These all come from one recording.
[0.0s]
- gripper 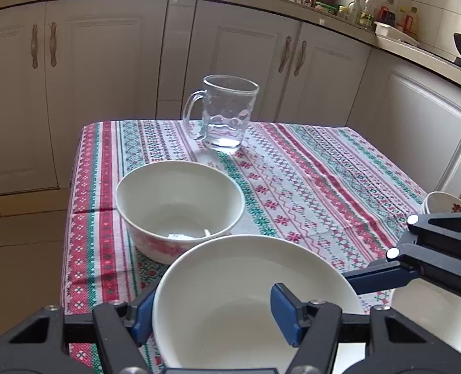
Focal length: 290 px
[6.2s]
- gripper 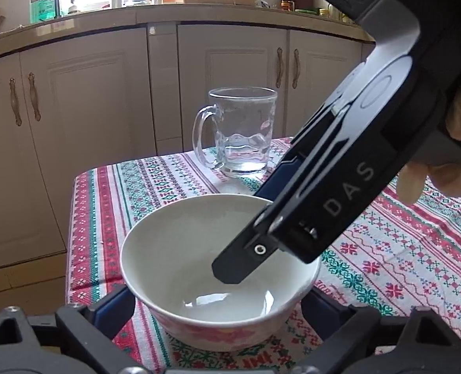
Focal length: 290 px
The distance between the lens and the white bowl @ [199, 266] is 191 millimetres.
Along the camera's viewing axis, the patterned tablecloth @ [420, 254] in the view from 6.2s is 215 millimetres out.
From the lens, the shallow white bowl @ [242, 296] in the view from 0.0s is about 161 millimetres away.
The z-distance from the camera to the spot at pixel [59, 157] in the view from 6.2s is 759 millimetres.
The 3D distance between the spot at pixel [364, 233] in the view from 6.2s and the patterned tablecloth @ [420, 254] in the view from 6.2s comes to 56 millimetres.
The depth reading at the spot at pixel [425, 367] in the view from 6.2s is 47 millimetres.
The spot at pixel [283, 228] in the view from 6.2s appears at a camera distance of 98 millimetres.
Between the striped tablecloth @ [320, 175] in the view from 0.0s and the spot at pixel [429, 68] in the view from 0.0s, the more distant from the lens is the spot at pixel [429, 68] in the view from 0.0s.
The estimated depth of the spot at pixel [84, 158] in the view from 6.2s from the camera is 797 millimetres.
